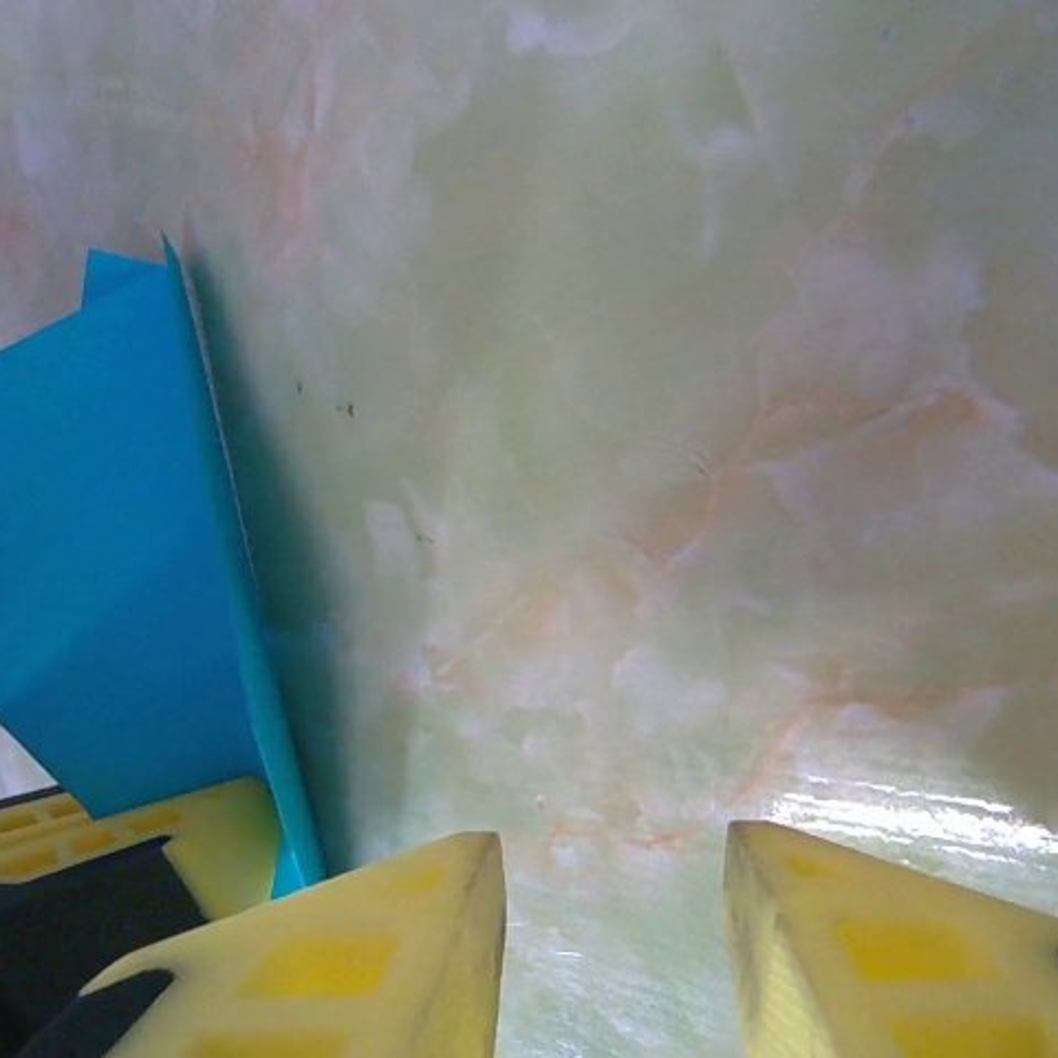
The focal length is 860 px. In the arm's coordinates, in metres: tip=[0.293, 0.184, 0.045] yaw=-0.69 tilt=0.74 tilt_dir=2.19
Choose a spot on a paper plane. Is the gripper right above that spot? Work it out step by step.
Paper plane: pixel (73, 565)
Where the gripper would land: (772, 748)
Gap right in the picture ≈ -0.150 m
Gap up in the picture ≈ 0.009 m
Picture right, in the arm's axes = (cos(yaw), sin(yaw)) = (cos(-0.69), sin(-0.69)) = (0.771, -0.637)
Picture up, in the arm's axes = (-sin(yaw), cos(yaw)) = (0.637, 0.771)
Move = gap right × picture right + gap up × picture up = -0.150 × (0.771, -0.637) + 0.009 × (0.637, 0.771) = (-0.110, 0.102) m
New position = tip + move = (0.293, 0.184) + (-0.110, 0.102) = (0.183, 0.286) m
Length of the move = √((-0.110)² + 0.102²) = 0.150 m
Lined up (within 0.02 m)? 0.150 ≥ 0.02, so no
